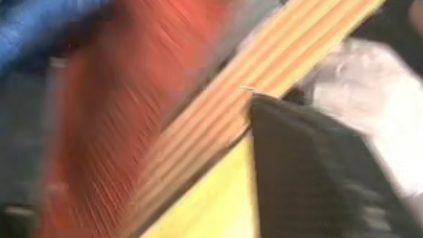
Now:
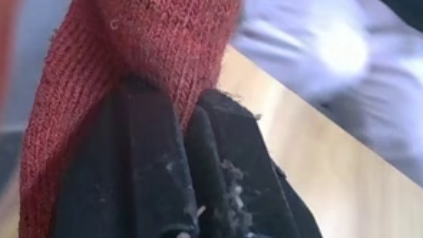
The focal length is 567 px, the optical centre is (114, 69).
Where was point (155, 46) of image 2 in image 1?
moved
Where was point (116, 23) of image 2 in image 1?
moved
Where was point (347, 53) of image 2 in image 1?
[419, 161]
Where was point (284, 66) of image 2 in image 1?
hidden
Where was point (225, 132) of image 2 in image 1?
on the gripper
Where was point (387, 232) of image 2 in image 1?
out of view
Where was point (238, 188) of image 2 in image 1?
on the gripper
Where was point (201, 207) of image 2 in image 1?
on the gripper
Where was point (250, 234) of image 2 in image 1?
on the gripper
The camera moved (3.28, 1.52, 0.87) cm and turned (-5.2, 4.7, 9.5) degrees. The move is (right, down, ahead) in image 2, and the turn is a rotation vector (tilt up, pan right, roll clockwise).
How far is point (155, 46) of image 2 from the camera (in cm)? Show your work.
Match in image 1: it moved, so can't triangulate
Depth by eye: about 8.5 cm
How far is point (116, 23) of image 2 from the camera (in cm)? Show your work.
Match in image 1: it moved, so can't triangulate
Depth by eye: about 8.8 cm
